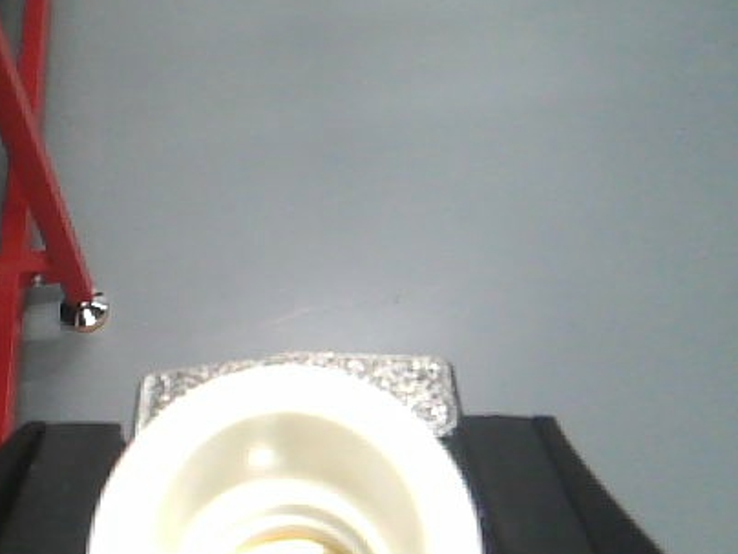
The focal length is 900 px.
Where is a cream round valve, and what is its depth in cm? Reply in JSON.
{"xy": [284, 547], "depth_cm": 11.3}
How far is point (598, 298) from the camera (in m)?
1.413
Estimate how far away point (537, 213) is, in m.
1.542
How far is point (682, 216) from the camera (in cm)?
151.4
